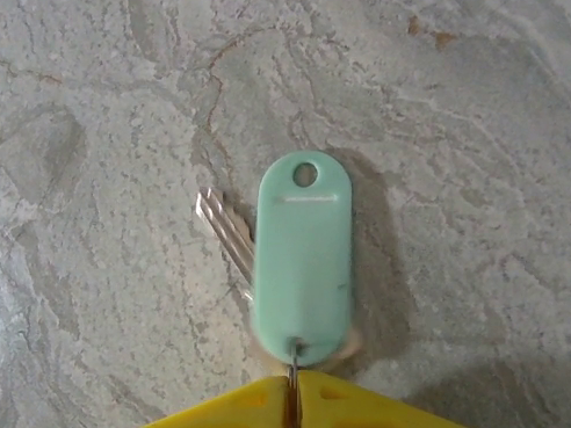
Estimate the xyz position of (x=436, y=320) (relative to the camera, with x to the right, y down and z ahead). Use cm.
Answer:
(3.2, 2.3, 9.6)

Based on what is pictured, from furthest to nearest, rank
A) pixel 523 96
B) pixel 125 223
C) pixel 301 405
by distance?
pixel 125 223
pixel 523 96
pixel 301 405

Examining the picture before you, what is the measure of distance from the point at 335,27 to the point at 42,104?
8.9 centimetres

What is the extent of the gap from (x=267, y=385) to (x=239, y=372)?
0.080 ft

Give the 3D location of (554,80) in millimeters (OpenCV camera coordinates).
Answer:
(57, -29, 96)

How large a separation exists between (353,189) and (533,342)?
0.161 ft

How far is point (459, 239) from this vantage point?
97 mm

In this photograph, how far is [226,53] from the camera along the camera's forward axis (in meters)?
0.120

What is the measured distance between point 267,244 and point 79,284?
0.056 m

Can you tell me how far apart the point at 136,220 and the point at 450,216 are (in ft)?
0.259

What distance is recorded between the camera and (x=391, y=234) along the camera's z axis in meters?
0.101

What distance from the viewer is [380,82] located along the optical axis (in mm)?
107

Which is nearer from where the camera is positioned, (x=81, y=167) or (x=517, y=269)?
(x=517, y=269)

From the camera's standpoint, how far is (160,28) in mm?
128

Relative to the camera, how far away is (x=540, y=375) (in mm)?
89

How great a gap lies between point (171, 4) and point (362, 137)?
0.068 meters

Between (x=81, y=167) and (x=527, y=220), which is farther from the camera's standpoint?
(x=81, y=167)

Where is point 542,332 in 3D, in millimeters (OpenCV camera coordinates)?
(52, 24, 90)

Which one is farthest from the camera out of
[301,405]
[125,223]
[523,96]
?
[125,223]

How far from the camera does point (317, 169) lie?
10.6 centimetres

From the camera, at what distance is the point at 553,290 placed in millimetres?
90

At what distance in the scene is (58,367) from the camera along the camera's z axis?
121 millimetres
